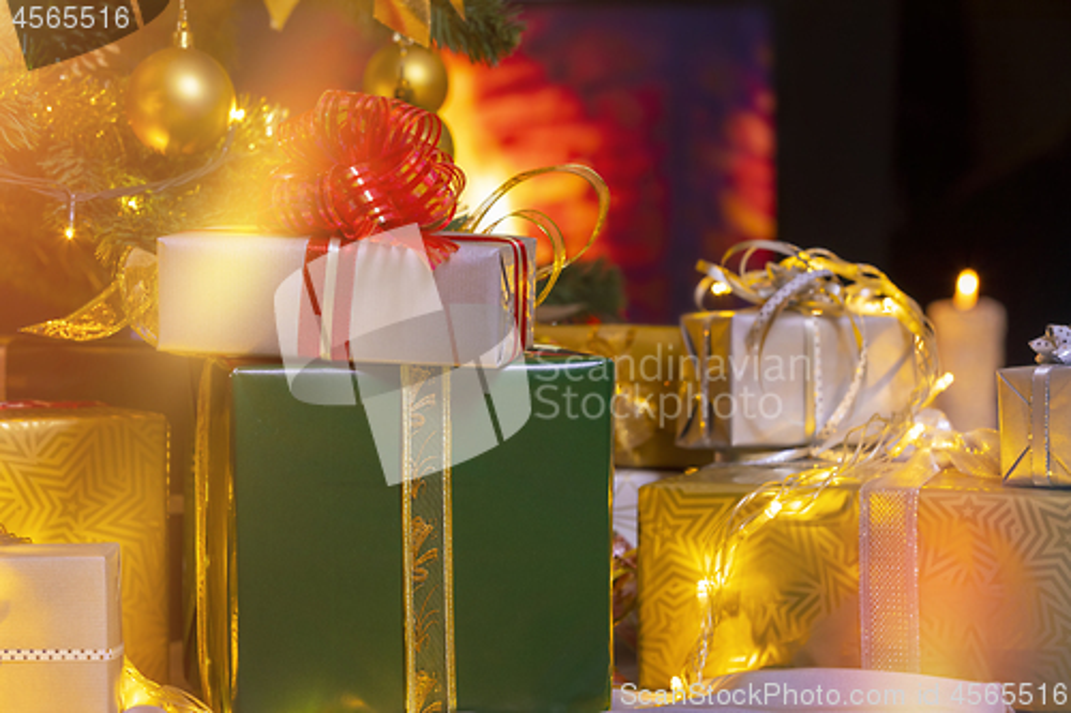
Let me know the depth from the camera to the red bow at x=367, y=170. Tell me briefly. Depth: 77.4 cm.
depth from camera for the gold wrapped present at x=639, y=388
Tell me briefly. It's 103.2 cm away.
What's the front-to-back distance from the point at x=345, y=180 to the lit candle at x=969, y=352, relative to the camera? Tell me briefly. 25.5 cm, approximately.
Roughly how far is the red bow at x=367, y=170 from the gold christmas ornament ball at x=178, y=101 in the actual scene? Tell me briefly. The distance is about 17.1 cm.
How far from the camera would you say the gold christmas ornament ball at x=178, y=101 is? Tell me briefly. It's about 86.4 cm away.
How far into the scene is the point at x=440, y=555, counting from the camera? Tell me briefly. About 77.9 cm from the camera.
